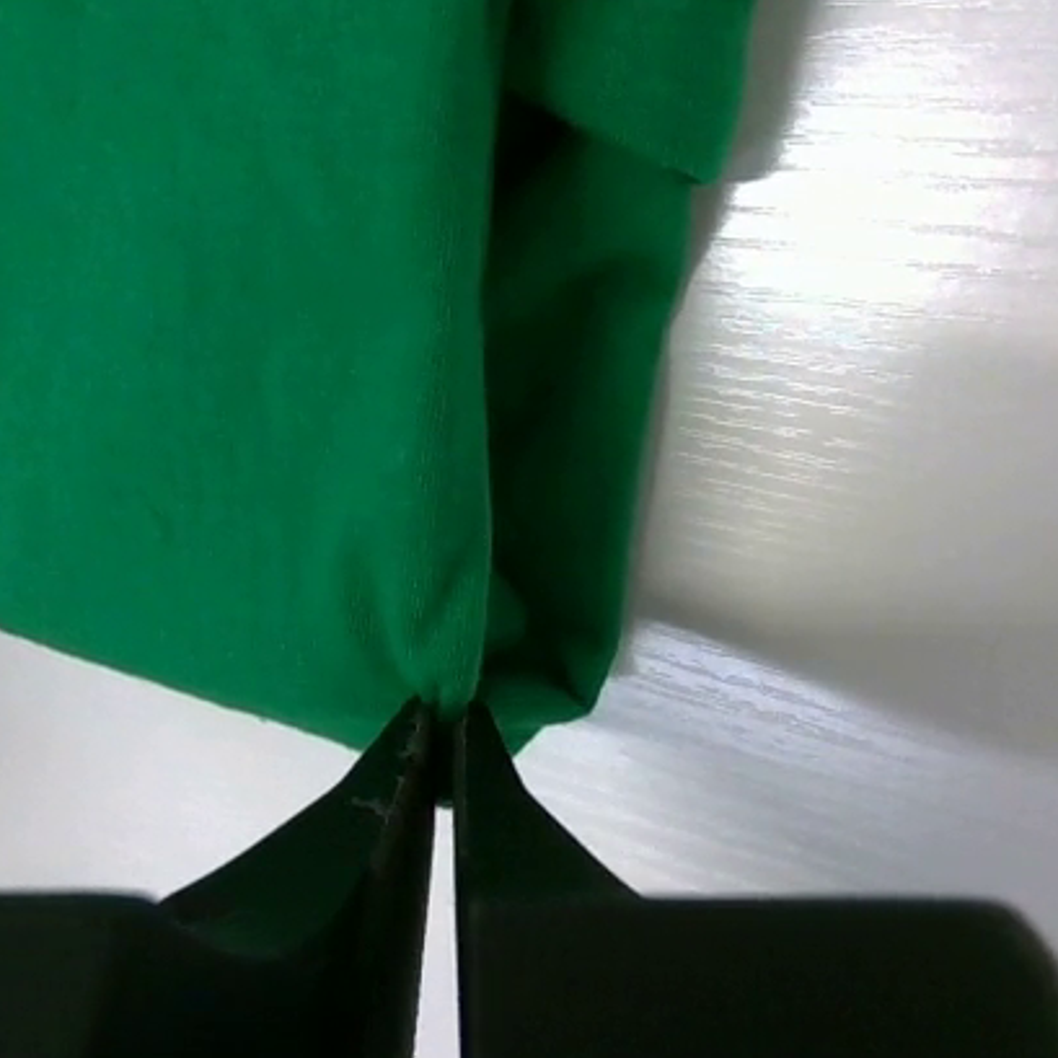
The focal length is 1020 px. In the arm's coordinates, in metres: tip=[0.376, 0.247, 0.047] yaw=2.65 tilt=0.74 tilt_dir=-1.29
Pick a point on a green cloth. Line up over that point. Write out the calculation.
Green cloth: at (130, 314)
Going straight down, the gripper lands at: (499, 683)
Offset right in the picture ≈ -0.053 m
Offset up in the picture ≈ 0.056 m
Picture right, in the arm's axes = (cos(yaw), sin(yaw)) = (cos(2.65), sin(2.65)) = (-0.882, 0.472)
Picture up, in the arm's axes = (-sin(yaw), cos(yaw)) = (-0.472, -0.882)
Move = offset right * picture right + offset up * picture up = -0.053 * (-0.882, 0.472) + 0.056 * (-0.472, -0.882) = (0.020, -0.074) m
Goal = tip + move = (0.376, 0.247) + (0.020, -0.074) = (0.396, 0.173) m
Length of the move = sqrt(0.020^2 + (-0.074)^2) = 0.077 m
Lined up before the move (within 0.02 m)? 0.077 >= 0.02, so no
